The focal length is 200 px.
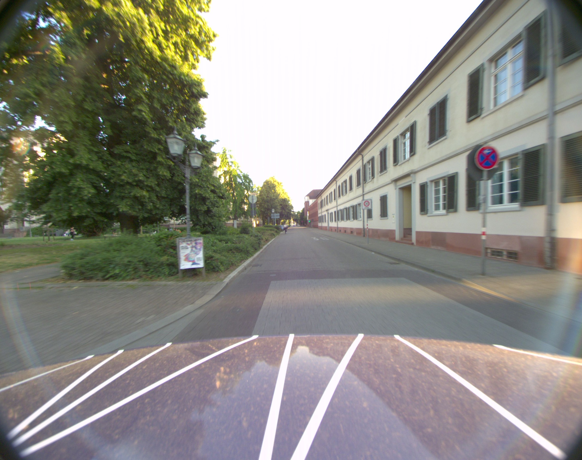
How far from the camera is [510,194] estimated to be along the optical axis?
7049 mm

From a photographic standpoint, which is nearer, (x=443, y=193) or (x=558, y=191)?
(x=558, y=191)

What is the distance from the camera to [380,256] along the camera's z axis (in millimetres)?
9974

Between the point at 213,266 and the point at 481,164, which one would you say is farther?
the point at 213,266

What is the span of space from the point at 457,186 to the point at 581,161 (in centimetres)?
362

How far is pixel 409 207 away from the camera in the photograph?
1299 cm

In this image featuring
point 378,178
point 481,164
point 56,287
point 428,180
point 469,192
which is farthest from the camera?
point 378,178

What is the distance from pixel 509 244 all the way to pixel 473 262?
1134mm

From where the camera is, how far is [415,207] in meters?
11.1

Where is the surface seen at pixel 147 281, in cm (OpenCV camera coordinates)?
(-421, 144, 595)

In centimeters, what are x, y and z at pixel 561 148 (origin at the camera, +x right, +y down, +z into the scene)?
(662, -206, 502)

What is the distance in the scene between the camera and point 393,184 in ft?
44.1

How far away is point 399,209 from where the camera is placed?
42.8 feet

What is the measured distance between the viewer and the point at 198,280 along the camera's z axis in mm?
6145

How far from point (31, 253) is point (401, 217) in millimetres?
22100

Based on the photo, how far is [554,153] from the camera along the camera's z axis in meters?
5.15

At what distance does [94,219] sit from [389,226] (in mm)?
17433

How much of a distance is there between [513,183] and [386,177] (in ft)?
28.0

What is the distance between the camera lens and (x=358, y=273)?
22.9 ft

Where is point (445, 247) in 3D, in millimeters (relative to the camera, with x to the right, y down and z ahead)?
(6813, 657, 9100)

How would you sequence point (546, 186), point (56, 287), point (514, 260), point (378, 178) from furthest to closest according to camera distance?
point (378, 178)
point (514, 260)
point (56, 287)
point (546, 186)

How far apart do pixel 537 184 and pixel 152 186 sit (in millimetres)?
15267

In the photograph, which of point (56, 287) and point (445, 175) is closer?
point (56, 287)
